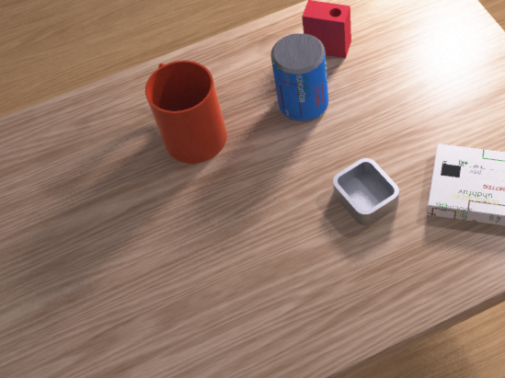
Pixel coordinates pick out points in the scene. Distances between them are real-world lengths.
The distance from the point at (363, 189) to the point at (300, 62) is 7.5 in.
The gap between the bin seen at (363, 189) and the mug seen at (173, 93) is 7.0 in.
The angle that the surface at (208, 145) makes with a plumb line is 0°.
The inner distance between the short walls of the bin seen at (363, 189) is 2.6 in.
